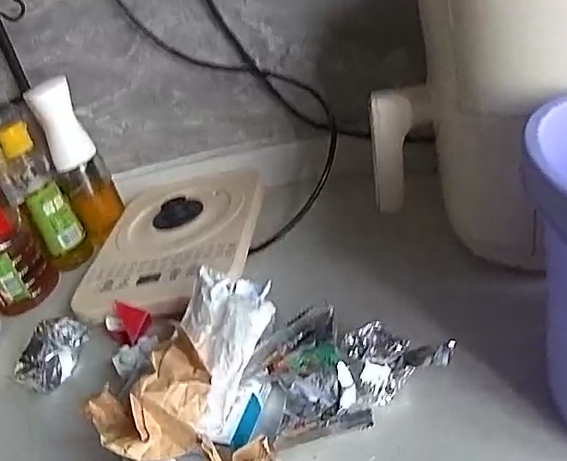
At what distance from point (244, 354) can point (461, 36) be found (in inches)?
9.85

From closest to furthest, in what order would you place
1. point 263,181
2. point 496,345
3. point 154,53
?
point 496,345 → point 154,53 → point 263,181

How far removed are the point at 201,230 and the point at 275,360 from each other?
0.770 ft

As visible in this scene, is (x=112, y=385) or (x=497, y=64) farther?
(x=112, y=385)

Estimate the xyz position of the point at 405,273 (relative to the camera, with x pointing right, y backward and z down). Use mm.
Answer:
(101, -429, 34)

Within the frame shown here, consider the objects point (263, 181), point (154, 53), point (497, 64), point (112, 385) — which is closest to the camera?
point (497, 64)

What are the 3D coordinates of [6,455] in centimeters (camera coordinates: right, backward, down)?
(-23.1, -36.2, 17.3)

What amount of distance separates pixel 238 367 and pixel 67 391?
0.639 ft

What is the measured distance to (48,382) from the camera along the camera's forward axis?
0.387 meters

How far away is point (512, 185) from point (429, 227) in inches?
5.15

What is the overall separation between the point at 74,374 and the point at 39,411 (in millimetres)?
46

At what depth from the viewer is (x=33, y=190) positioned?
54.0 cm

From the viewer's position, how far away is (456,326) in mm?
364

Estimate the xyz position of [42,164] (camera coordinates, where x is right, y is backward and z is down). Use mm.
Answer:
(-264, -543, -84)

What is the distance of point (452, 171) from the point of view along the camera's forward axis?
1.330 ft

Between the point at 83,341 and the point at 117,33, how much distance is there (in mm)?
340

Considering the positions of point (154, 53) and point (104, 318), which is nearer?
point (104, 318)

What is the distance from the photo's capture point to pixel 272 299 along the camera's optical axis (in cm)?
44.3

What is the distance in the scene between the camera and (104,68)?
1.882 ft

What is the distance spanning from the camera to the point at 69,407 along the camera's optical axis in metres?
0.393

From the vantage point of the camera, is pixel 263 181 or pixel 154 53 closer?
pixel 154 53

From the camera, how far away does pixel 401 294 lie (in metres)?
0.408

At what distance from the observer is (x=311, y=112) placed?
0.583 meters
